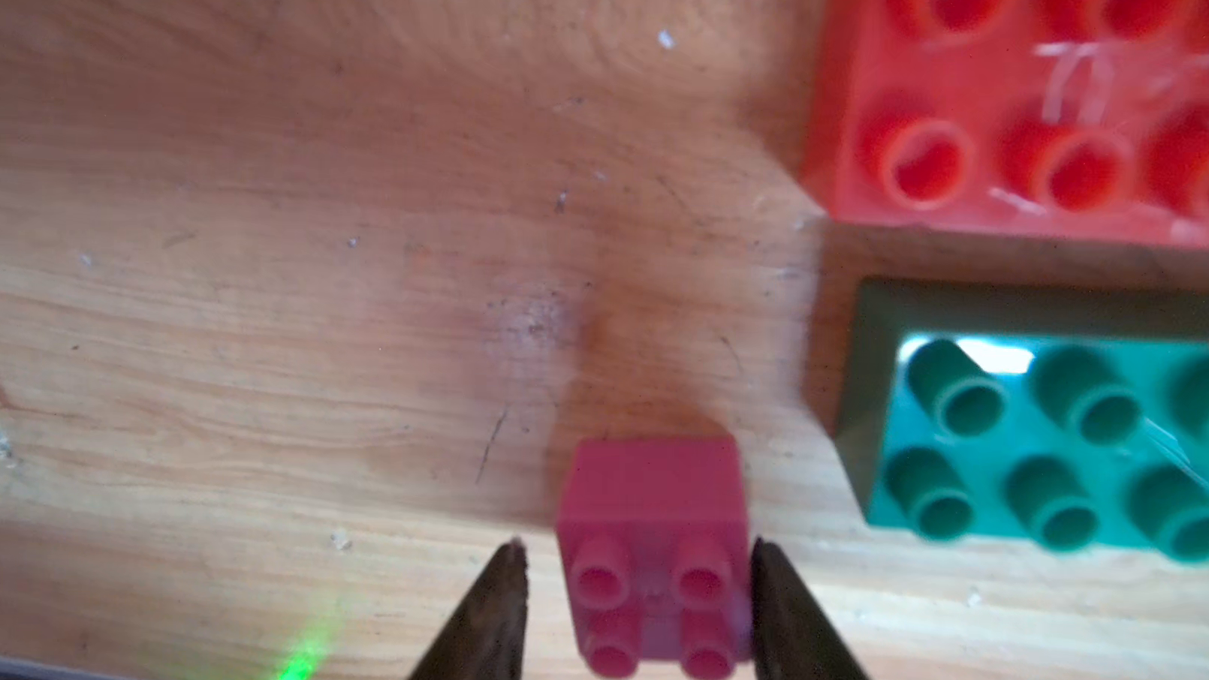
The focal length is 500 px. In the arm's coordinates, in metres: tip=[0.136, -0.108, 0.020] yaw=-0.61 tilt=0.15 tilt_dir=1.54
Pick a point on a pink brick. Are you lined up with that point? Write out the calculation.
Pink brick: at (653, 509)
Spot straight below the gripper: (627, 567)
Error right in the image ≈ 0.005 m
Error up in the image ≈ 0.018 m
Image right, in the arm's axes = (cos(yaw), sin(yaw)) = (cos(-0.61), sin(-0.61)) = (0.820, -0.573)
Image up, in the arm's axes = (-sin(yaw), cos(yaw)) = (0.573, 0.820)
Move = error right × image right + error up × image up = 0.005 × (0.820, -0.573) + 0.018 × (0.573, 0.820) = (0.014, 0.012) m
New position = tip + move = (0.136, -0.108) + (0.014, 0.012) = (0.150, -0.096) m
Length of the move = √(0.014² + 0.012²) = 0.018 m
Lined up (within 0.02 m)? 0.018 < 0.02, so yes
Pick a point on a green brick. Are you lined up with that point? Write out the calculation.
Green brick: at (1099, 439)
Spot straight below the gripper: (627, 567)
Error right in the image ≈ 0.064 m
Error up in the image ≈ 0.037 m
Image right, in the arm's axes = (cos(yaw), sin(yaw)) = (cos(-0.61), sin(-0.61)) = (0.820, -0.573)
Image up, in the arm's axes = (-sin(yaw), cos(yaw)) = (0.573, 0.820)
Move = error right × image right + error up × image up = 0.064 × (0.820, -0.573) + 0.037 × (0.573, 0.820) = (0.074, -0.006) m
New position = tip + move = (0.136, -0.108) + (0.074, -0.006) = (0.210, -0.114) m
Length of the move = √(0.074² + (-0.006)²) = 0.074 m
Lined up (within 0.02 m)? 0.074 ≥ 0.02, so no
